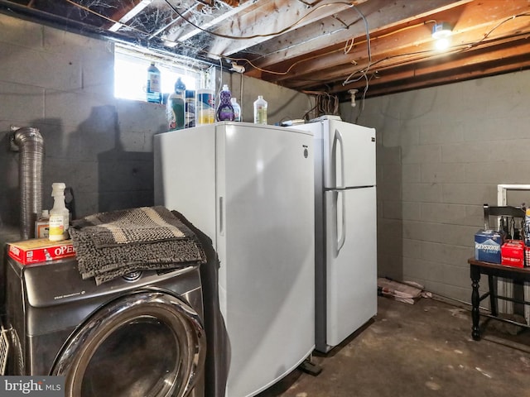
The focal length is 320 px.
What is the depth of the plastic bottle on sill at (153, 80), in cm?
223.2
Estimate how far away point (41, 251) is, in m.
1.24
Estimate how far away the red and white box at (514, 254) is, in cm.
232.0
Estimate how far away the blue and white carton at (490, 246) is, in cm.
241.8
